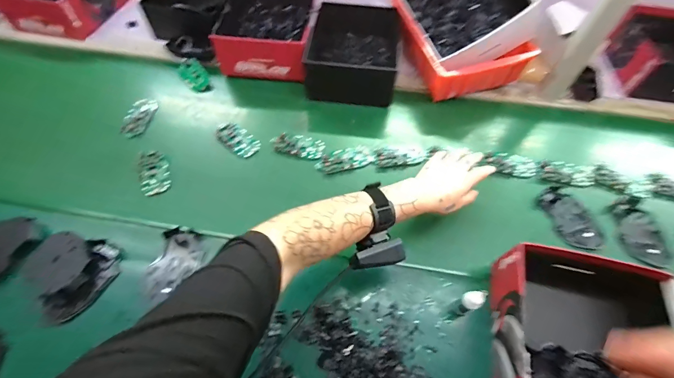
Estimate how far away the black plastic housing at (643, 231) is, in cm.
53.2
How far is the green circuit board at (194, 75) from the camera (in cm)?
70.3
